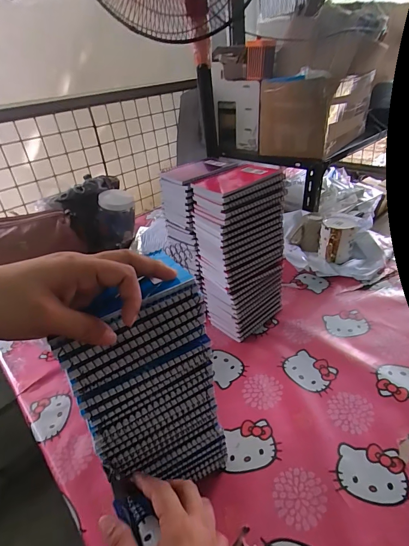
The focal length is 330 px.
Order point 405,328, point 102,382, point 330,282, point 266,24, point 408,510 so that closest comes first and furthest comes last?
point 102,382 < point 408,510 < point 405,328 < point 330,282 < point 266,24

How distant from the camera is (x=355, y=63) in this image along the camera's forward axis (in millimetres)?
922

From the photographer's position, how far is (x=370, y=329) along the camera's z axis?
61.5 cm

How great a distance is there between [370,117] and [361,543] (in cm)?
142.0

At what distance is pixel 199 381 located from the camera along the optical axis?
34.6 cm

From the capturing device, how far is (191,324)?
1.029 ft

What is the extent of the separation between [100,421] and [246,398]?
279 millimetres

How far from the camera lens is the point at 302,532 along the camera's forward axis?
36.8 centimetres

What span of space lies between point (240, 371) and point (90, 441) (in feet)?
0.84

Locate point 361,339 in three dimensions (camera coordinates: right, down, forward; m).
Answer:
(0.286, 0.121, 0.596)

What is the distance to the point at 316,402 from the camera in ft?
1.65

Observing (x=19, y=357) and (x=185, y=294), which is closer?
(x=185, y=294)

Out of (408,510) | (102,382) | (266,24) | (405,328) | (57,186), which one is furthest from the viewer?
(266,24)

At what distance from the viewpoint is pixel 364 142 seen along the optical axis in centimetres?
117.1

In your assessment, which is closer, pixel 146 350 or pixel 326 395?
pixel 146 350

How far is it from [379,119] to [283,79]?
62.5 cm

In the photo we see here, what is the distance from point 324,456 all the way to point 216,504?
0.15 metres

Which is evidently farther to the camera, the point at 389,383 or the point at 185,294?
the point at 389,383

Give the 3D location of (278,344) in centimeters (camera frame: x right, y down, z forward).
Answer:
(13.6, 13.2, 60.5)

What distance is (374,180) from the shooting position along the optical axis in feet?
5.00

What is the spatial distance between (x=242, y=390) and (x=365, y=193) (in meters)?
1.11

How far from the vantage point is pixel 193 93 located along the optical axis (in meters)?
1.14

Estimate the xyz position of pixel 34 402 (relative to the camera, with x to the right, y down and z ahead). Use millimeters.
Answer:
(-283, 214, 545)
